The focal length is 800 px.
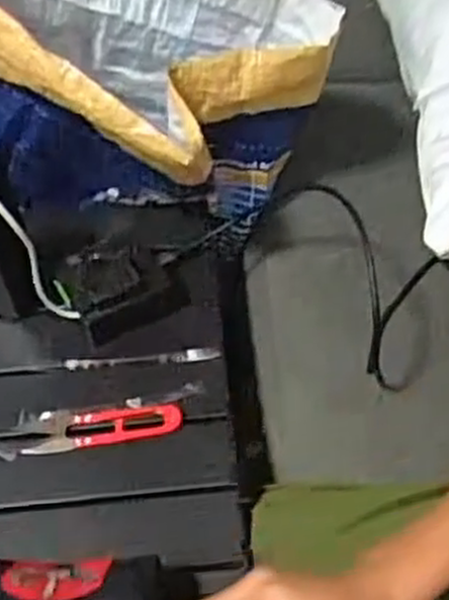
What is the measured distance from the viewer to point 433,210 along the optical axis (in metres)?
0.710

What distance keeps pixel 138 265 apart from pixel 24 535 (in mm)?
240

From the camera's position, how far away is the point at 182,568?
53.3 centimetres

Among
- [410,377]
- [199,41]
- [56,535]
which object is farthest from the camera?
[199,41]

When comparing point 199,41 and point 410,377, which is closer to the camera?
point 410,377

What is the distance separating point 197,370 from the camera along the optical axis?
0.635 meters

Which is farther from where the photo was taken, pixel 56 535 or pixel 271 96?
pixel 271 96

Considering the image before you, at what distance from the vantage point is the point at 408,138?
81.2cm

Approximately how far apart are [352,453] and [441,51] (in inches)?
15.53

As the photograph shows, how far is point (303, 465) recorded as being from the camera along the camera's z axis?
712 millimetres

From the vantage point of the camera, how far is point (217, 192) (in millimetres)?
753

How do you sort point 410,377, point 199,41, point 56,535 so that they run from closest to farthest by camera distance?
point 56,535, point 410,377, point 199,41

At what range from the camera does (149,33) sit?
79.0 cm

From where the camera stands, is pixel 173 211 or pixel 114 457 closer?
pixel 114 457

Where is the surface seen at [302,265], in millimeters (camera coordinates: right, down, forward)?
(72, -29, 738)

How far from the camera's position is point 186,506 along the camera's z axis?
560 millimetres

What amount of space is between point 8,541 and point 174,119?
35.0cm

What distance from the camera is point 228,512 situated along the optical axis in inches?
21.91

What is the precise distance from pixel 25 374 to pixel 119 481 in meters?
0.124

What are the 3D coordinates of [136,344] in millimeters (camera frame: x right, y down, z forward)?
(-71, 38, 654)

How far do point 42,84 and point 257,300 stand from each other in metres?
0.247

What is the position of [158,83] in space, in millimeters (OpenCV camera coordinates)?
(-65, -214, 849)

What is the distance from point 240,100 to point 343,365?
241 millimetres
